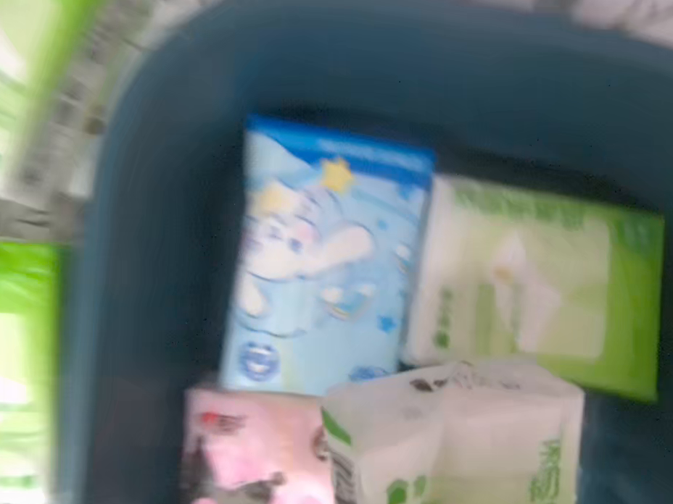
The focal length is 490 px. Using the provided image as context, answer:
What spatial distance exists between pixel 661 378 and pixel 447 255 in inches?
2.90

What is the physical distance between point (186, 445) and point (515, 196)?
0.120m

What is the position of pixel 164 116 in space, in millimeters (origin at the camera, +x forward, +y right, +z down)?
(117, -37, -27)

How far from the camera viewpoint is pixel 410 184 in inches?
5.51

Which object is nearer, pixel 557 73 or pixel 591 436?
pixel 557 73

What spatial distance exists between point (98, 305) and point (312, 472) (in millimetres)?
71

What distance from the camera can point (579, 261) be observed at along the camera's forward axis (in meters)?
0.135

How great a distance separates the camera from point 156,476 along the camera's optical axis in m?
0.136

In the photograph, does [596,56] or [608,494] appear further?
[608,494]

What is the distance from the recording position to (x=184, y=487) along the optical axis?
142 mm

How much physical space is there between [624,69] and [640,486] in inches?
4.38

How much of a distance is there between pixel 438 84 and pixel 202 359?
0.338ft

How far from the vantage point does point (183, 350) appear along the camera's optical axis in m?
0.146

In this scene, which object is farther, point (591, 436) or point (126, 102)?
point (591, 436)

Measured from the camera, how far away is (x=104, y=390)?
0.111 meters

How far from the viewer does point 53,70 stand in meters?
0.149

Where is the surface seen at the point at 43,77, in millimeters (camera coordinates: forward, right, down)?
(149, -78, -43)

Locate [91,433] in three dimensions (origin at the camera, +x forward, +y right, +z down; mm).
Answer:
(108, -52, 37)

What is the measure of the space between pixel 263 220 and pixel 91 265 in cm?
4.5

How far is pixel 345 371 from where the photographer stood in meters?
0.137

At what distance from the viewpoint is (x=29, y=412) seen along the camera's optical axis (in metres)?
0.145
